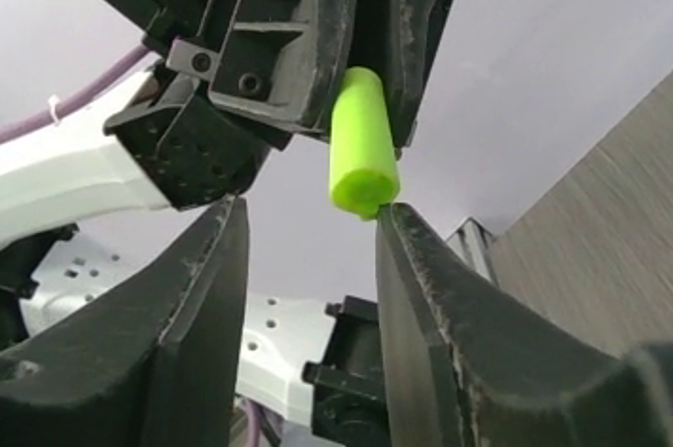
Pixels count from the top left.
Q1. The green cap width? Give it in mm. A rough figure will do. Say it as you would aloud.
A1. twelve millimetres

